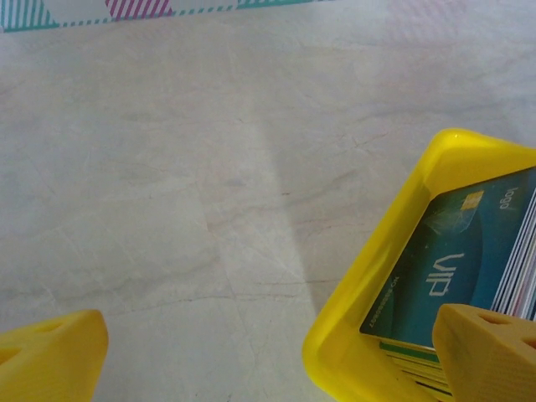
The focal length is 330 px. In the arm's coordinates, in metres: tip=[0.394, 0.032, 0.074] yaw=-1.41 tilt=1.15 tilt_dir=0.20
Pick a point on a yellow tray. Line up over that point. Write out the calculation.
Yellow tray: at (347, 364)
Where the gripper would land: (282, 374)
Offset right in the picture: about 0.027 m
Offset up in the picture: about 0.002 m
Picture right, in the arm's axes = (cos(yaw), sin(yaw)) = (cos(-1.41), sin(-1.41)) = (0.160, -0.987)
Picture up, in the arm's axes = (-sin(yaw), cos(yaw)) = (0.987, 0.160)
Move = offset right * picture right + offset up * picture up = 0.027 * (0.160, -0.987) + 0.002 * (0.987, 0.160) = (0.006, -0.026) m
Goal = tip + move = (0.394, 0.032) + (0.006, -0.026) = (0.400, 0.006) m
Distance to move = sqrt(0.006^2 + (-0.026)^2) = 0.027 m
Lined up before the move (within 0.02 m)? 0.027 >= 0.02, so no
